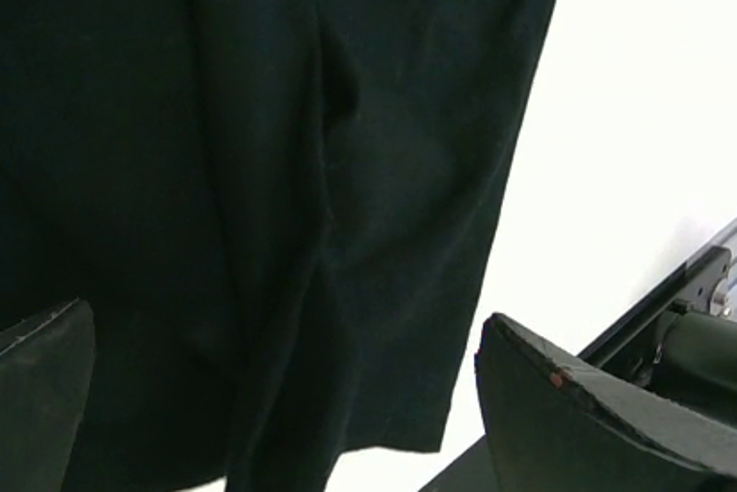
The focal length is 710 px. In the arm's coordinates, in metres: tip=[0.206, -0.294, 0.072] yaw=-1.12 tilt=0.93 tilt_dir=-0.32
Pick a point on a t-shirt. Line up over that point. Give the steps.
T-shirt: at (238, 72)
Going straight down, the gripper lands at: (163, 270)
Error right in the picture ≈ 0.018 m
Error up in the picture ≈ 0.050 m
Picture right, in the arm's axes = (cos(yaw), sin(yaw)) = (cos(-1.12), sin(-1.12)) = (0.436, -0.900)
Picture up, in the arm's axes = (-sin(yaw), cos(yaw)) = (0.900, 0.436)
Move = error right * picture right + error up * picture up = 0.018 * (0.436, -0.900) + 0.050 * (0.900, 0.436) = (0.053, 0.006) m
New position = tip + move = (0.206, -0.294) + (0.053, 0.006) = (0.259, -0.288) m
Distance to move = sqrt(0.053^2 + 0.006^2) = 0.053 m
Lined up before moving (within 0.02 m)? 0.053 >= 0.02, so no
